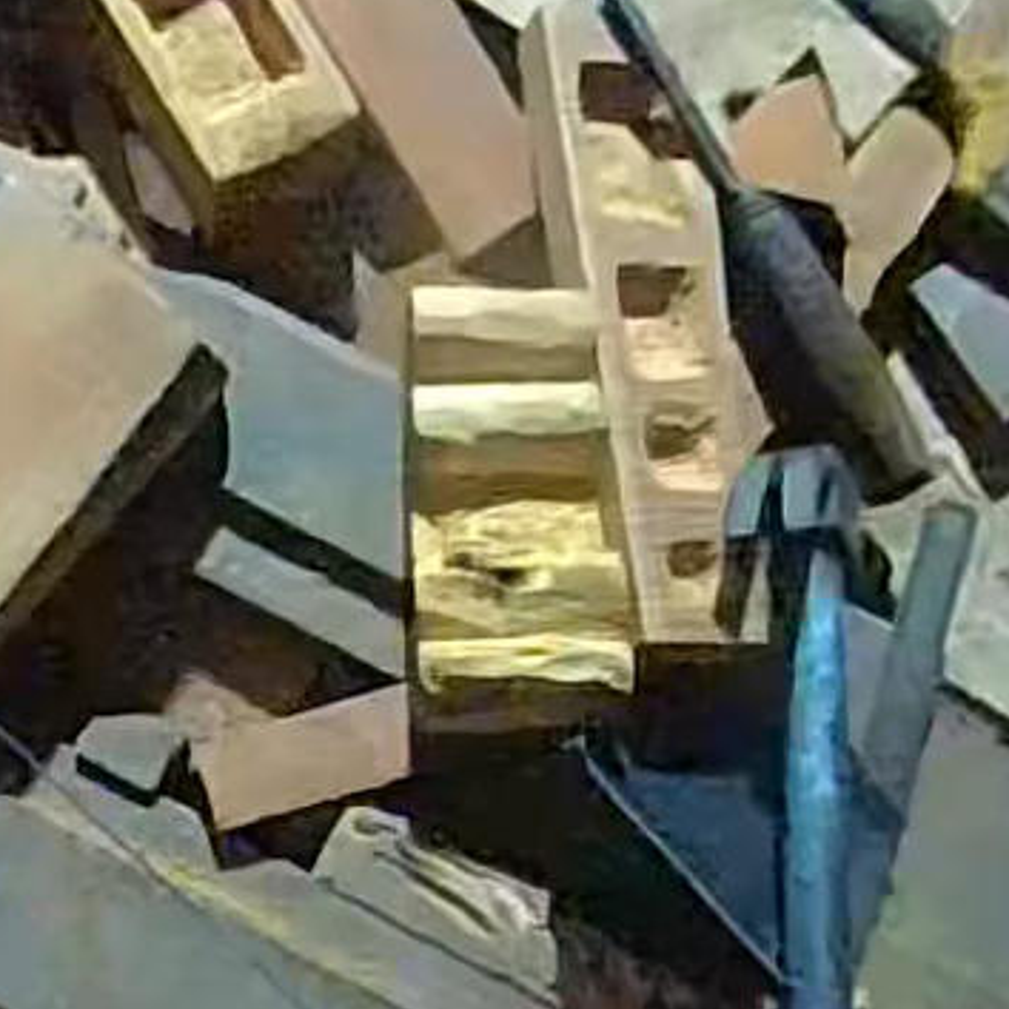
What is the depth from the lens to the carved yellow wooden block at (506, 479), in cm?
55.1
